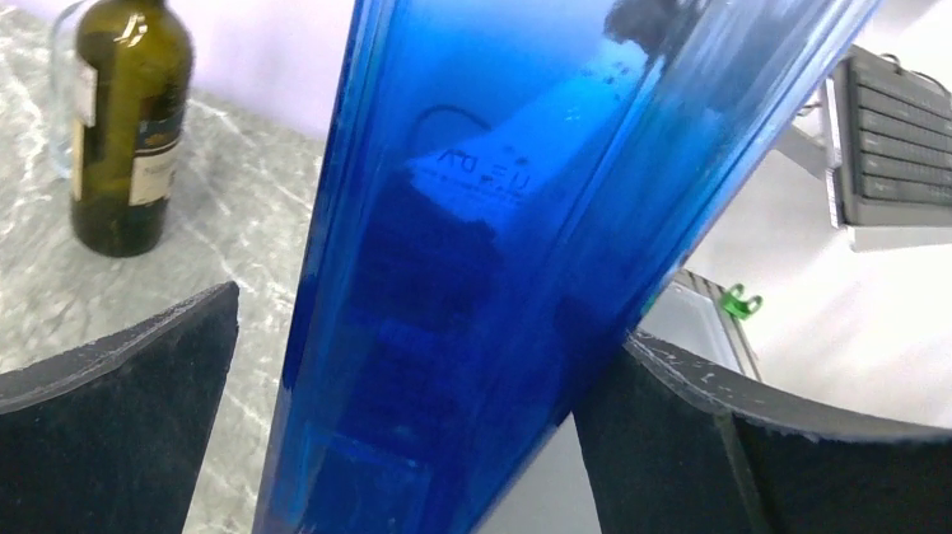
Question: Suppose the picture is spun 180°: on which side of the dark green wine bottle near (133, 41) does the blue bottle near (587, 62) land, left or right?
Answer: left

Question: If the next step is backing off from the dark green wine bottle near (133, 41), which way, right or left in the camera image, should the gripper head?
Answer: right

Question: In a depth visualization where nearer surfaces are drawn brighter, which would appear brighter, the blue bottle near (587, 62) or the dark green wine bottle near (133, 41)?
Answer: the blue bottle

